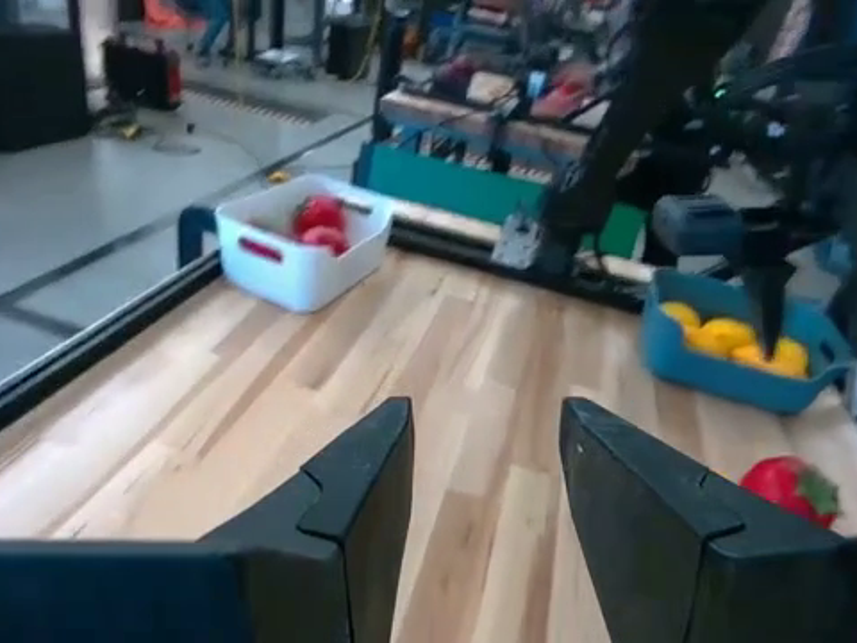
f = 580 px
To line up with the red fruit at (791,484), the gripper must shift right.
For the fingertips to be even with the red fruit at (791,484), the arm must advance 26.5cm.
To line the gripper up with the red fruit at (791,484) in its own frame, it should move 25.0cm right and 20.1cm down.
